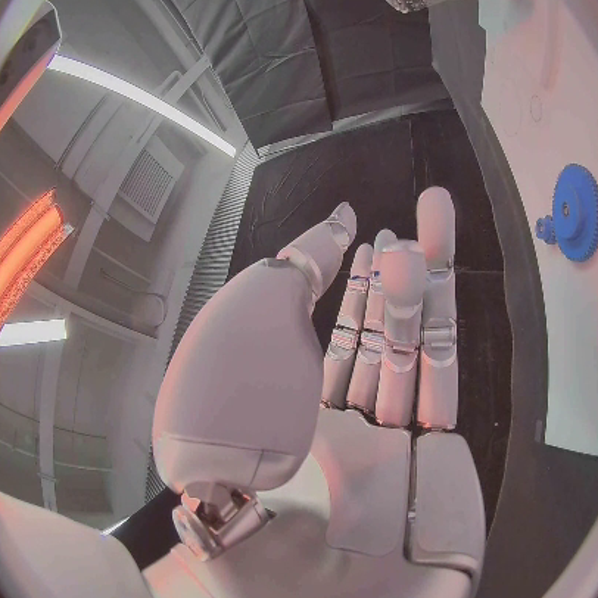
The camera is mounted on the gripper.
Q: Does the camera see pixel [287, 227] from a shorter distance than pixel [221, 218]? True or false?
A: true
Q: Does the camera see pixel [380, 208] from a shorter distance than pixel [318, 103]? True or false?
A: true
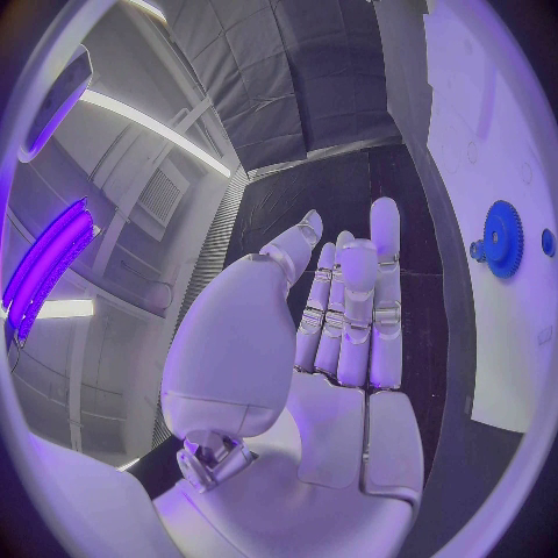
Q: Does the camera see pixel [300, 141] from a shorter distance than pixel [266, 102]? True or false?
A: false
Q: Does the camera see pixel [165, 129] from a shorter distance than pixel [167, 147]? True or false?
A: true
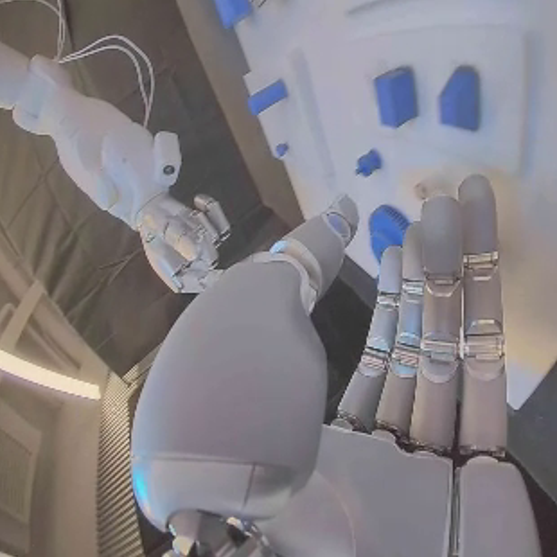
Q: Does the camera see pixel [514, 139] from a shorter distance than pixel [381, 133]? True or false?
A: true
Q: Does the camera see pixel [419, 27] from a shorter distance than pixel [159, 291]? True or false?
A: true
